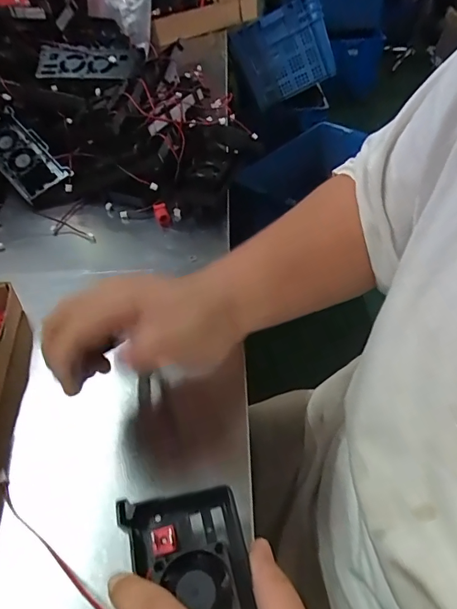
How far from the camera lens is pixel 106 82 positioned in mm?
603

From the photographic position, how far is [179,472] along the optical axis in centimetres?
44.7

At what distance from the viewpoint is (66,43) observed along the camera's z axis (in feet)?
2.144

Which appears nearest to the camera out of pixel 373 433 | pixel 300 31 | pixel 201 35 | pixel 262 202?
pixel 373 433

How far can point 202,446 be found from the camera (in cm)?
45.9

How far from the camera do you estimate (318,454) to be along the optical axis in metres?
0.428

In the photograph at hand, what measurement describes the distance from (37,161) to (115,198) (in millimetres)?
115

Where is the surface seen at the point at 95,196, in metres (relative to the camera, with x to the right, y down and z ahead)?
(-0.172, -0.140, 0.565)

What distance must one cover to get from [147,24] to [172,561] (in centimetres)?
100.1

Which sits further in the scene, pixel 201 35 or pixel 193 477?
pixel 201 35

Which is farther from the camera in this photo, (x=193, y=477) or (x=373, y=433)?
(x=193, y=477)

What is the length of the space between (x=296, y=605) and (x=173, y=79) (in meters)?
0.756

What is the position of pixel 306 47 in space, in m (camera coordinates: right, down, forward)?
(0.325, -1.072, 1.813)

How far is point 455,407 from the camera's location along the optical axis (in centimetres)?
24.1

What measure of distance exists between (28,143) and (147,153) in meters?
0.170

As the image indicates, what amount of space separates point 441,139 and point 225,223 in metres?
0.274

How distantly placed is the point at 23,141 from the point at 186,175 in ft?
0.771

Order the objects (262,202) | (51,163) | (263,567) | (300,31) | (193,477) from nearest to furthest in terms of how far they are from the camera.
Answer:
(263,567) → (193,477) → (51,163) → (262,202) → (300,31)

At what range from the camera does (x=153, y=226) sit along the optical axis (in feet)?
1.711

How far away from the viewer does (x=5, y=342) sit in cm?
35.2

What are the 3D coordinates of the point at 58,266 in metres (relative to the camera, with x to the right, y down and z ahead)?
(-0.196, -0.044, 0.504)

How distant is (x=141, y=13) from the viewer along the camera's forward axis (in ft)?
2.958
